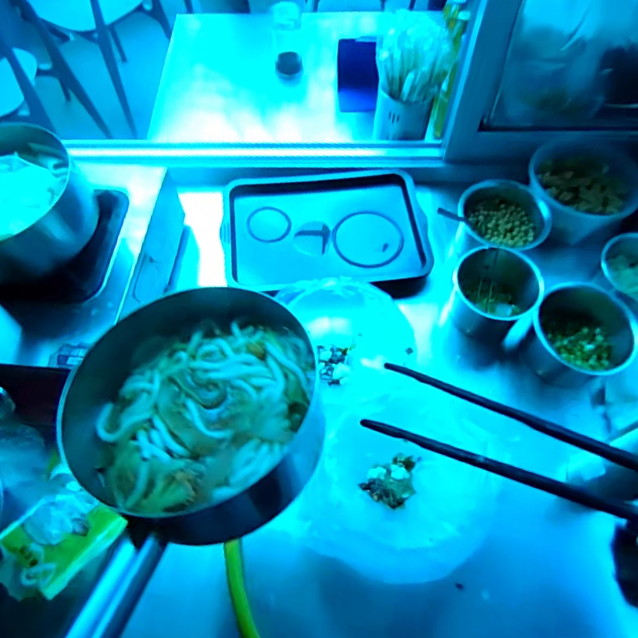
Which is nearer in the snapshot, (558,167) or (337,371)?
(337,371)

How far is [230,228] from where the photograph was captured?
2.473 feet

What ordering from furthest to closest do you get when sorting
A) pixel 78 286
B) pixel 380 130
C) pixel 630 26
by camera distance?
1. pixel 630 26
2. pixel 380 130
3. pixel 78 286

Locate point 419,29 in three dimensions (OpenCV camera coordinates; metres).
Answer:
(0.157, -0.451, 0.739)

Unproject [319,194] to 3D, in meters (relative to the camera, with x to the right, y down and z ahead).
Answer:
(0.001, -0.216, 0.826)

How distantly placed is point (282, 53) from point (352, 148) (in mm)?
393

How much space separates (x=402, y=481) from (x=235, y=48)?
1087 millimetres

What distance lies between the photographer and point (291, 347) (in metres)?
0.39

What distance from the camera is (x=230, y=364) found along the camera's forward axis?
392 millimetres

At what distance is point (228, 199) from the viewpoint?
30.74 inches

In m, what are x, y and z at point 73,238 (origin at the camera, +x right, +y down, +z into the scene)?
(-0.309, -0.102, 0.608)

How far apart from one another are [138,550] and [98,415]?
126 millimetres

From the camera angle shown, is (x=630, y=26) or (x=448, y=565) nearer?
(x=448, y=565)

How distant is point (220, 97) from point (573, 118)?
0.68 metres

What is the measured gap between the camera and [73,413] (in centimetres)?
36.3

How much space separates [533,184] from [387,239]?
241 mm

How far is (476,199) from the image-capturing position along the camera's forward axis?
2.522ft

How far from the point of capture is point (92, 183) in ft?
2.09

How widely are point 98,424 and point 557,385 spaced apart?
614 mm

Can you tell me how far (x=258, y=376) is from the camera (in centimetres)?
37.8

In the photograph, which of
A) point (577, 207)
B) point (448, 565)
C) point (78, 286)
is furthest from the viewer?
point (577, 207)

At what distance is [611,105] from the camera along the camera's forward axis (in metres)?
0.78

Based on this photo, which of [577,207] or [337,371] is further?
[577,207]
